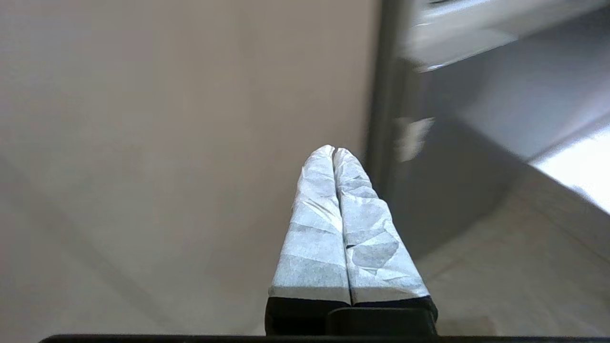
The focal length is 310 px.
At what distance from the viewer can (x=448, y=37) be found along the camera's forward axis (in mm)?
544

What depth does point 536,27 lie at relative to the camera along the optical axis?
0.541 meters

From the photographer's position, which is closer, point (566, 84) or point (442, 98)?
point (442, 98)

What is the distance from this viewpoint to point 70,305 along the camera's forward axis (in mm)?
550

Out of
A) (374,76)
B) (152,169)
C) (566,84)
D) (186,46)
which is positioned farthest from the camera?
(566,84)

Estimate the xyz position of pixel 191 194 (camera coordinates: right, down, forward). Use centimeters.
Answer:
(-18.7, 3.6, 51.8)

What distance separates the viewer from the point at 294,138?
549 millimetres

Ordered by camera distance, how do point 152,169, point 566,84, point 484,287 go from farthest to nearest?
point 484,287
point 566,84
point 152,169

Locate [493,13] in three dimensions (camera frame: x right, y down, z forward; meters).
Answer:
(0.339, -0.285, 0.562)

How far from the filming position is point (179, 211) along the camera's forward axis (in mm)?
529

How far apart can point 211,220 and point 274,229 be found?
0.162 metres

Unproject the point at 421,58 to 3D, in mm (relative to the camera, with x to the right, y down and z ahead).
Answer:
(185, -183, 501)

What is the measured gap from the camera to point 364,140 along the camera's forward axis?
0.665m

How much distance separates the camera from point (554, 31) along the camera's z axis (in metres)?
0.575

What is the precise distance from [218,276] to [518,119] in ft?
2.667

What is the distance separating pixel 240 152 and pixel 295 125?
102mm

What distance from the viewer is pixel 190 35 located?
1.172 ft

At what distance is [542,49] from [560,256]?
0.863 metres

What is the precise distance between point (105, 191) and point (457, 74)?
0.570 metres

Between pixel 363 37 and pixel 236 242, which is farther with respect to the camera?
pixel 236 242

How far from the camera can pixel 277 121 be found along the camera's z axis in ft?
1.661

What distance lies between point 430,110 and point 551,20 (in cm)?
26.4

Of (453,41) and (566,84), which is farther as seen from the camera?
(566,84)
